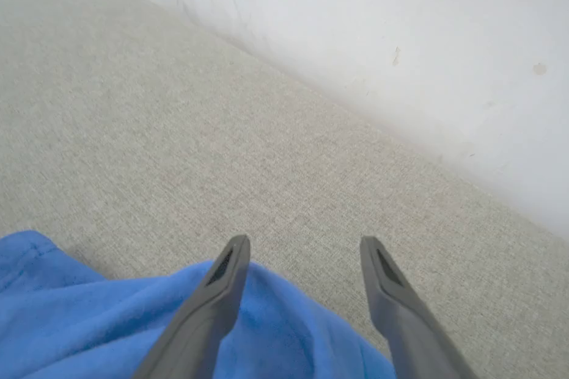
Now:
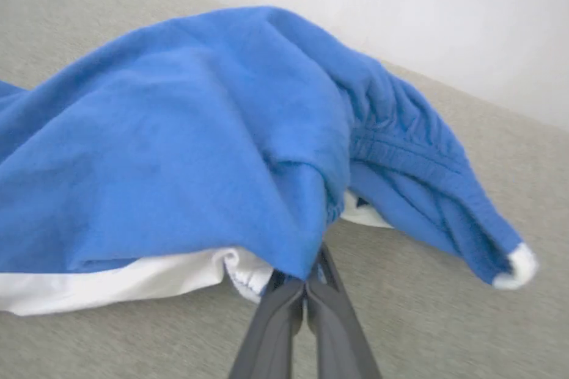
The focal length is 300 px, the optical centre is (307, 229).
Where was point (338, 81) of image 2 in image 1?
out of view
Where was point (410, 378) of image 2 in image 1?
out of view
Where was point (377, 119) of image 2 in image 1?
out of view
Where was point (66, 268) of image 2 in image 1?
out of view
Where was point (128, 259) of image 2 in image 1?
out of view
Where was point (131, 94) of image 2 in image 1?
out of view
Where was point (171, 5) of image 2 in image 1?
[273, 85]
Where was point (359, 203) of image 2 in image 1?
out of view
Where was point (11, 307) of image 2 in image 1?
out of view
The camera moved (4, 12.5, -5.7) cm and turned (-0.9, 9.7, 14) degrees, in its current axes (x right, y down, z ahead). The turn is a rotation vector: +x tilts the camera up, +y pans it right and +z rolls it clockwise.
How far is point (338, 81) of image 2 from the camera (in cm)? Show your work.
In image 1: out of view, so can't triangulate
Depth ≈ 12.6 cm
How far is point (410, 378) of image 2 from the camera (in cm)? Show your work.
In image 1: out of view, so can't triangulate
Depth ≈ 14.4 cm
